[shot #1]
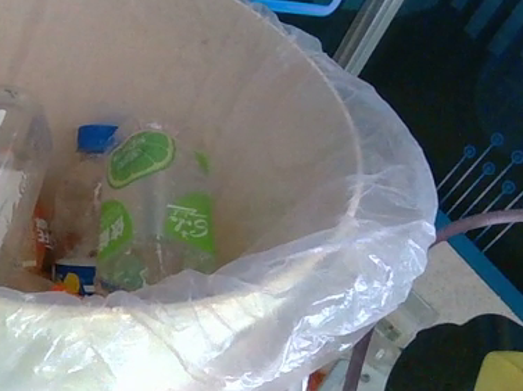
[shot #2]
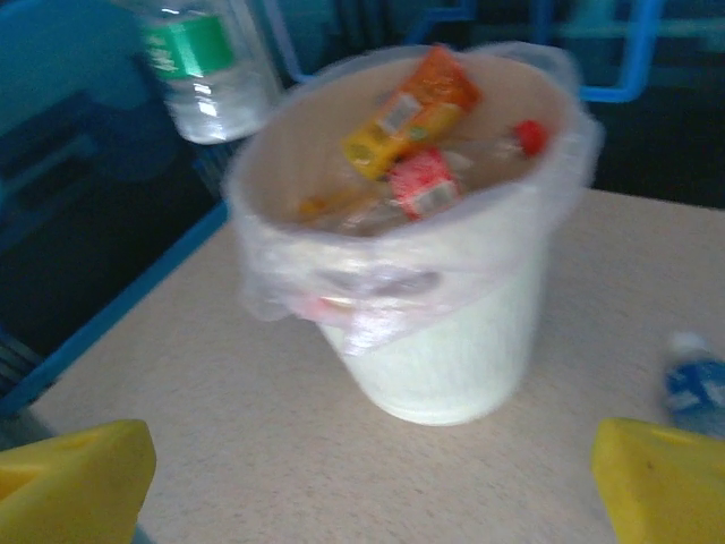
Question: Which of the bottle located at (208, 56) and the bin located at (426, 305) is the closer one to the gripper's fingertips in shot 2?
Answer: the bottle

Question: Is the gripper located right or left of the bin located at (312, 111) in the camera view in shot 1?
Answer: left

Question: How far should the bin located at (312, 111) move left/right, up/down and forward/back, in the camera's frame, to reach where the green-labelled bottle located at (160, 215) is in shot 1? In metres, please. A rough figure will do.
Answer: left 0.08 m, down 0.05 m and forward 0.01 m

